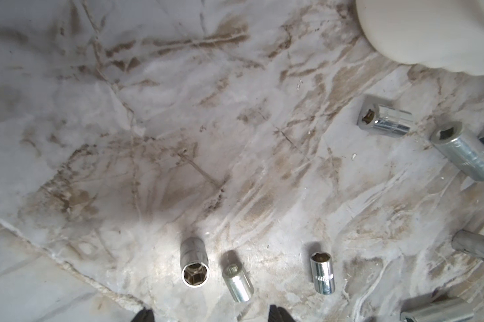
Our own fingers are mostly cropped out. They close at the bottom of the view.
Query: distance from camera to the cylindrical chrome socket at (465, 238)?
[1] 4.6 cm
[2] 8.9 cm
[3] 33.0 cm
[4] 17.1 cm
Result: [4]
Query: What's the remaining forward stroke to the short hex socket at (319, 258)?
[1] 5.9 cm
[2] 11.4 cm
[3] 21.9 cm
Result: [1]
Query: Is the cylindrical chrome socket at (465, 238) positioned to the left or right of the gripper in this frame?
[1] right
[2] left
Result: [1]
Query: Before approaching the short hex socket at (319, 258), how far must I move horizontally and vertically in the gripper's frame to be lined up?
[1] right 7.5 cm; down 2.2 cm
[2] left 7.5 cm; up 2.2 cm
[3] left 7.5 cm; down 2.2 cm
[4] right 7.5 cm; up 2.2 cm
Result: [1]
